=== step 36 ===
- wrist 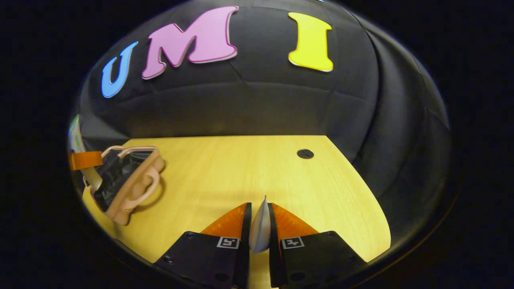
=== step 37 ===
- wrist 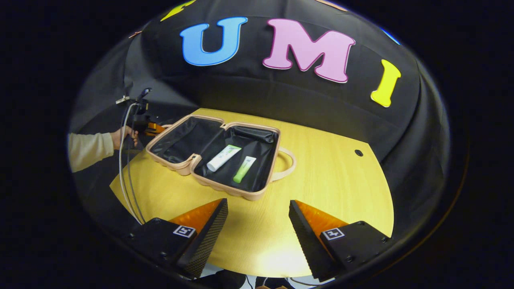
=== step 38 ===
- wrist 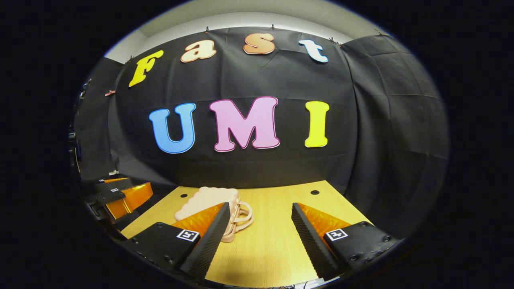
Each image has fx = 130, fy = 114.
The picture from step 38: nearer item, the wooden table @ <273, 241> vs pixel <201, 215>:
pixel <201, 215>
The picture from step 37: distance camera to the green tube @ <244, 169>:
15.8 inches
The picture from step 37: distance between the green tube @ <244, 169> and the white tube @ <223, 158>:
3.3 inches
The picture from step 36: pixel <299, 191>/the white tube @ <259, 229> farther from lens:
pixel <299, 191>
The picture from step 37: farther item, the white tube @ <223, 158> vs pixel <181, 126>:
pixel <181, 126>
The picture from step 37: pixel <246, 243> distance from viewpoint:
8.7 inches
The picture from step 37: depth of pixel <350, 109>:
19.0 inches
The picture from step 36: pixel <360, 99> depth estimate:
15.1 inches
